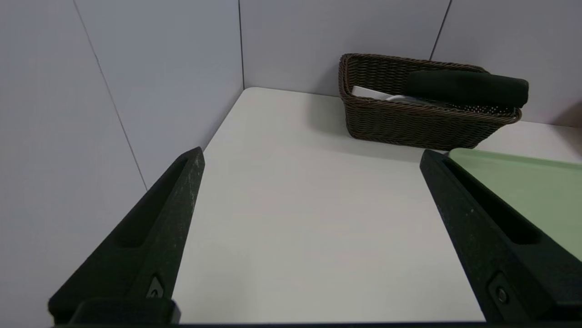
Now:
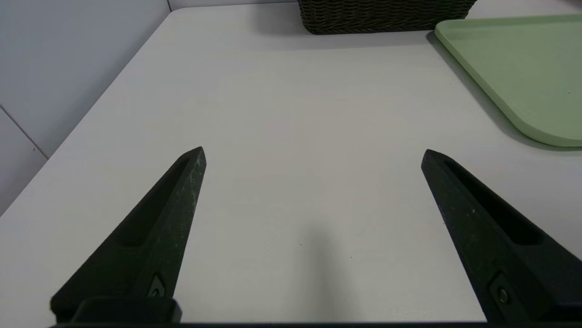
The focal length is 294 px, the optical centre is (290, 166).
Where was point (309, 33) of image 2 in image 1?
[350, 135]
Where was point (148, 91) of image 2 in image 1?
[225, 171]
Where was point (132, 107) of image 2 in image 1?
[215, 185]
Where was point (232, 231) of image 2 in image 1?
[278, 304]
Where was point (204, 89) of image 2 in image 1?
[266, 179]
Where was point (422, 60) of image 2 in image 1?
hidden
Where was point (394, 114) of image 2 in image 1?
[400, 231]
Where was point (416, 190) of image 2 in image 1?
[402, 300]
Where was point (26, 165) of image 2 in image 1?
hidden
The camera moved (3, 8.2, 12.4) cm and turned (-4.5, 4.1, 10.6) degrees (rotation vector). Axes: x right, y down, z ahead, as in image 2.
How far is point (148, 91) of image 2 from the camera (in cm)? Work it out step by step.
Match in image 1: (225, 171)
Lens distortion: small
Corrected for the turn = (225, 171) rotated by (4.5, -4.1, -10.6) degrees = (203, 162)
Disparity in y = 162 - 91 = 71 px
Pixels from centre = 162 - 166 = -4 px
Depth = (focal length * move down - pixels from centre * move ahead) / disparity = (294 * 8.2 - (-4) * 12.4) / 71 = (2410.8 - (-49.6)) / 71 = 2460.4 / 71 = 34.7 cm
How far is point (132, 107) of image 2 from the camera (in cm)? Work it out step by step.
Match in image 1: (215, 185)
Lens distortion: small
Corrected for the turn = (215, 185) rotated by (4.5, -4.1, -10.6) degrees = (195, 178)
Disparity in y = 178 - 107 = 71 px
Pixels from centre = 178 - 166 = 12 px
Depth = (focal length * move down - pixels from centre * move ahead) / disparity = (294 * 8.2 - 12 * 12.4) / 71 = (2410.8 - 148.8) / 71 = 2262 / 71 = 31.9 cm
